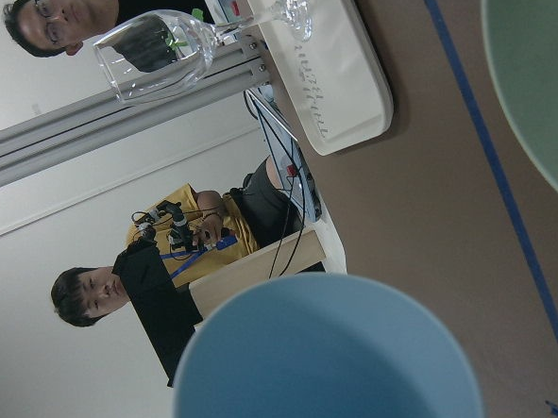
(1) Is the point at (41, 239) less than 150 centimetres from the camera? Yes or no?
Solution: no
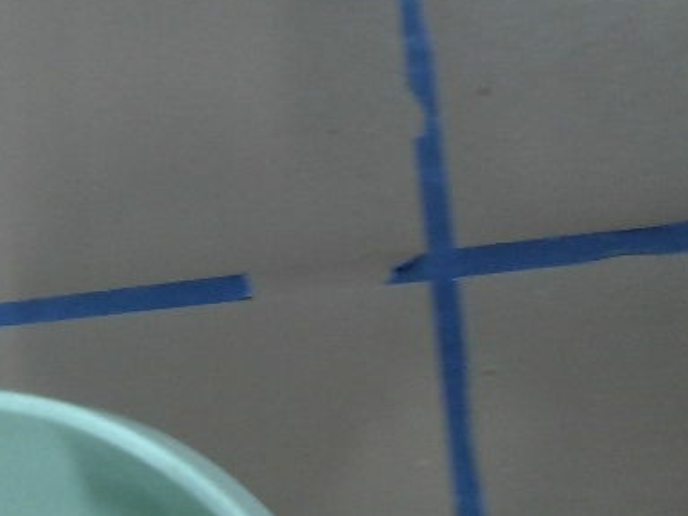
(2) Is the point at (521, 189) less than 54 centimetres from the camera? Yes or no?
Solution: yes
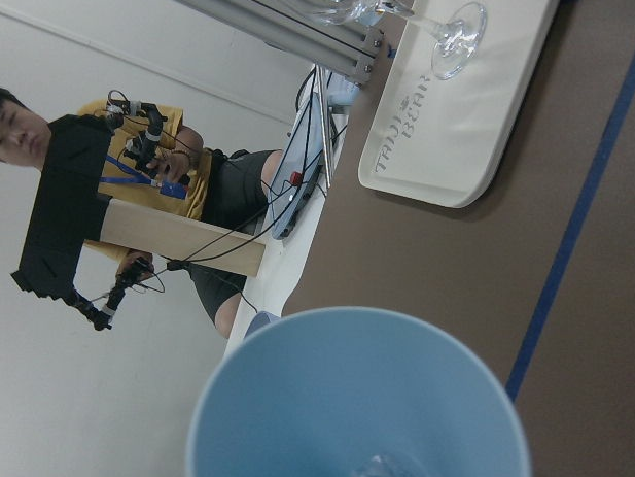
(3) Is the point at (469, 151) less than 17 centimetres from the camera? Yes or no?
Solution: no
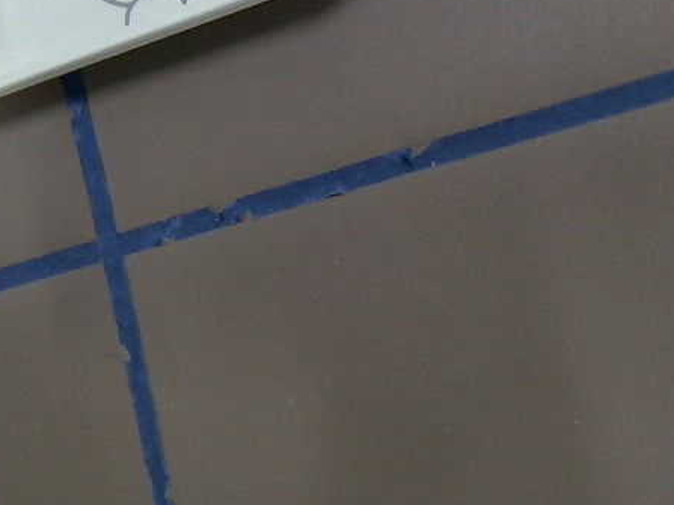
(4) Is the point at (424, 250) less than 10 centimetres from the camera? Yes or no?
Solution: no
